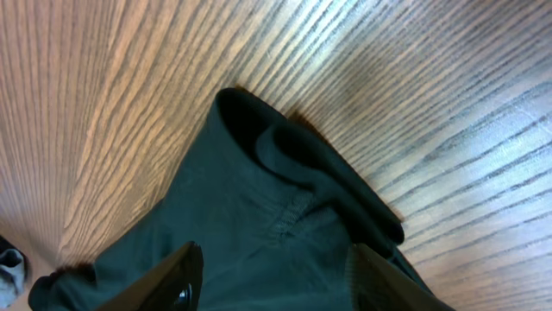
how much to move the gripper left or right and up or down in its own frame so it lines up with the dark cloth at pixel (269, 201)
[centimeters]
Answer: 0.3 cm left and 2.8 cm down
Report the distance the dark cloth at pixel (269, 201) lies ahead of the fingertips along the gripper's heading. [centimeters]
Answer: 7.5 cm
